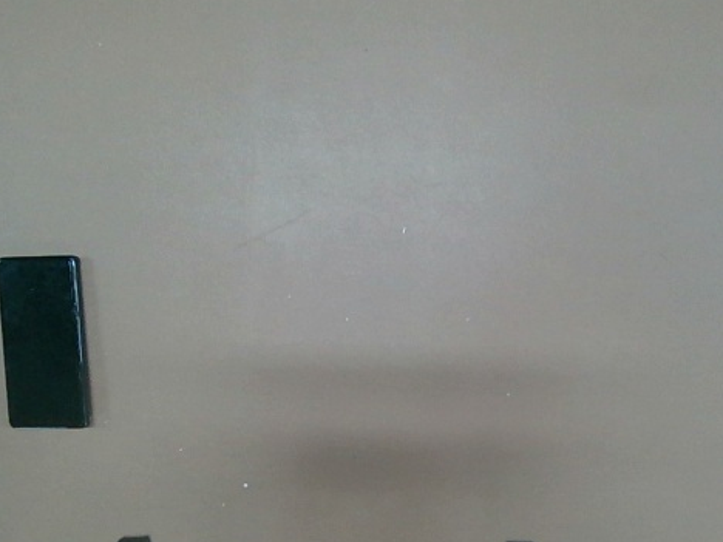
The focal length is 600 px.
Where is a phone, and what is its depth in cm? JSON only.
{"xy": [47, 365], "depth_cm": 54.2}
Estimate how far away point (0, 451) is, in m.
0.558
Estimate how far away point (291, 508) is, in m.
0.565
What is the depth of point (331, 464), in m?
0.559
